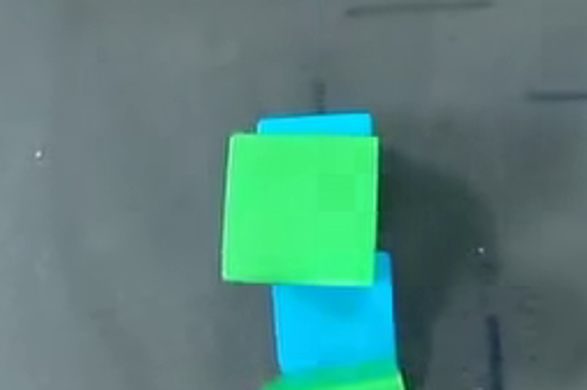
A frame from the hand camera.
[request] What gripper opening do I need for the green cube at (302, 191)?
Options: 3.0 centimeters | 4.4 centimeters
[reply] 3.0 centimeters
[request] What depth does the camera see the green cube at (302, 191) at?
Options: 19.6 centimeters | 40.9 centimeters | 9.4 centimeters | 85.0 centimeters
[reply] 9.4 centimeters
